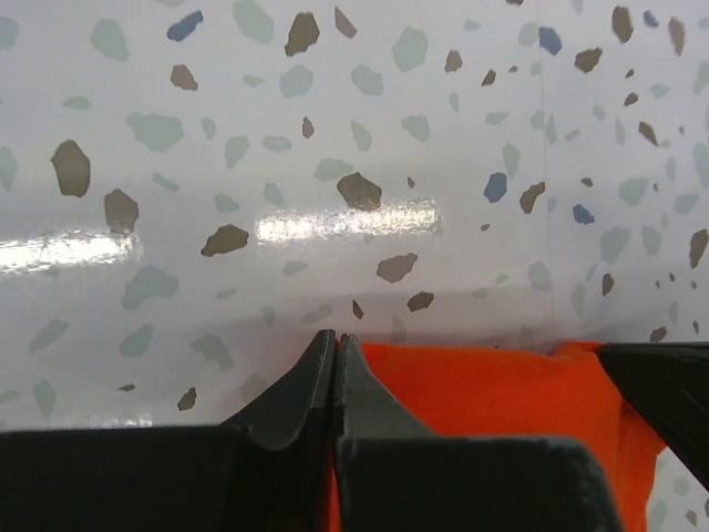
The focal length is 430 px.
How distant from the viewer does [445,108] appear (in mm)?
203

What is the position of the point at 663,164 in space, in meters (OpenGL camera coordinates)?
(0.174, 0.061, -0.247)

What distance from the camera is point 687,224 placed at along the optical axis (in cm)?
25.6

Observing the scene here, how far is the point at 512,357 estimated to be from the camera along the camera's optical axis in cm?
17.6

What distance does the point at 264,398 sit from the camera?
8.8 centimetres

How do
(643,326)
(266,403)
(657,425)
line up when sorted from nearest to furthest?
(266,403) < (657,425) < (643,326)

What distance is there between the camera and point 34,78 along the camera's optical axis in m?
0.153

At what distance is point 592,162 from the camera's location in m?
0.231

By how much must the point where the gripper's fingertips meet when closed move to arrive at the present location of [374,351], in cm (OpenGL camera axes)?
(1.3, -0.7, -1.8)

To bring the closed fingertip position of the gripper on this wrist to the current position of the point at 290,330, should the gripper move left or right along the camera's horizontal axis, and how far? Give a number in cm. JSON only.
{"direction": "left", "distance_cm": 2.3}

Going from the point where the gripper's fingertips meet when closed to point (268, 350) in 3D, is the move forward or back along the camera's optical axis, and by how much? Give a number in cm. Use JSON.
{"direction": "forward", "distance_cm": 3.7}

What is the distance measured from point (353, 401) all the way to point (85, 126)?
0.148 m

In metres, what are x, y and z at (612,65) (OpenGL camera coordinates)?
(0.136, 0.110, -0.231)

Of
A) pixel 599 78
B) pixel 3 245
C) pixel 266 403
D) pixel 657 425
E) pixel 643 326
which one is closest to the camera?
pixel 266 403

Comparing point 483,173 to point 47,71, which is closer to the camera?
point 47,71

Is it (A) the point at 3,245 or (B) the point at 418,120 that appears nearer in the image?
(A) the point at 3,245

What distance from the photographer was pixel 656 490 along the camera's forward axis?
0.265 m

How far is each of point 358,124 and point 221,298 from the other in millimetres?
96

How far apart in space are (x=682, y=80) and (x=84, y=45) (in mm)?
303

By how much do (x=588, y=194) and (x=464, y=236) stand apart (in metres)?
0.080

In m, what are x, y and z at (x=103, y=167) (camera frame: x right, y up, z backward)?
(-0.098, 0.038, -0.162)

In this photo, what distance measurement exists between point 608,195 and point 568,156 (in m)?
0.034

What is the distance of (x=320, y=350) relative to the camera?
0.119 metres

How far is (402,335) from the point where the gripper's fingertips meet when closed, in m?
0.063

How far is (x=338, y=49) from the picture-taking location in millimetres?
186

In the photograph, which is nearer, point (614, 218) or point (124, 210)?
point (124, 210)

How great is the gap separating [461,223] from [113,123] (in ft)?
0.504
